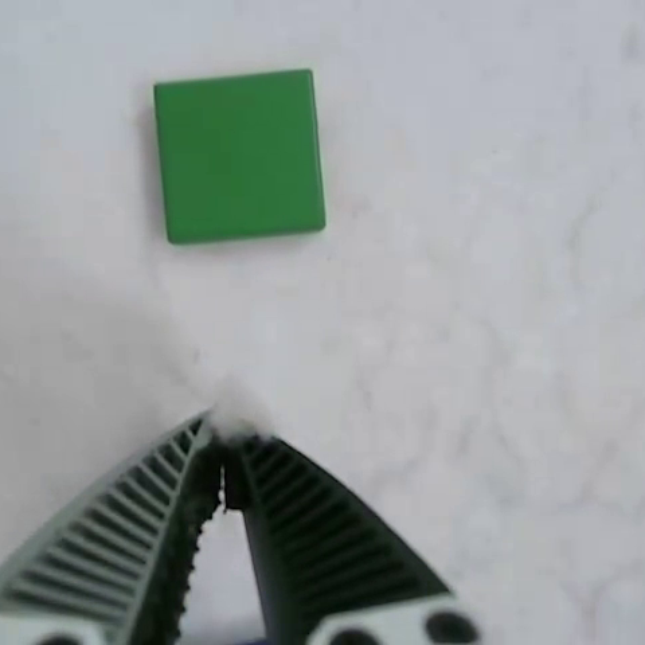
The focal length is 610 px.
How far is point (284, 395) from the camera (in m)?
0.143
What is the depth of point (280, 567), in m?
0.092
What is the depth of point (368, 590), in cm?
8.4
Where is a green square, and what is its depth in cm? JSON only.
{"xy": [238, 157], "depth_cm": 13.2}
